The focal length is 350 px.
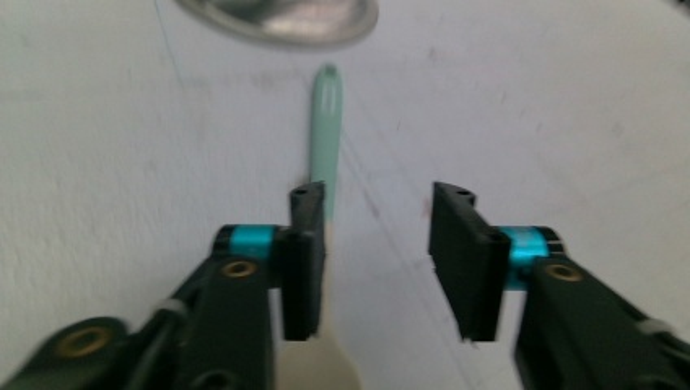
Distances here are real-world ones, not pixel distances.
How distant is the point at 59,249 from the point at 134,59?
0.108 metres

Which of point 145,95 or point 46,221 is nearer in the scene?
point 46,221

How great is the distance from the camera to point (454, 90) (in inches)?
9.26

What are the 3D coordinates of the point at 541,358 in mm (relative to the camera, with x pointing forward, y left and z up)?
(64, -36, -30)

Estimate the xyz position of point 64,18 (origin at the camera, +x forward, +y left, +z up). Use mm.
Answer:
(185, 148, 93)

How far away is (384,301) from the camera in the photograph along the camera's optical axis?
13.8 centimetres

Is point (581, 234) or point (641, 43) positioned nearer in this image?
point (581, 234)

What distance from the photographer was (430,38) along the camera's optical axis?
0.884ft

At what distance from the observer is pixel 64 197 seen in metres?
0.131

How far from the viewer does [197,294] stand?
67 mm

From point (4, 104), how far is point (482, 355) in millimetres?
220

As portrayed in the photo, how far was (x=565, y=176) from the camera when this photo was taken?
21.1 cm

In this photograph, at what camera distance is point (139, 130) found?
156 millimetres

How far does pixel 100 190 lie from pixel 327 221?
0.295 feet

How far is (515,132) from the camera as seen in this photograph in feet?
0.735

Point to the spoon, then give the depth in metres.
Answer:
(326, 138), 0.180 metres

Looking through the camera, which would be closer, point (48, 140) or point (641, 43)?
point (48, 140)

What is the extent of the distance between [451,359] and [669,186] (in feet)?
0.703
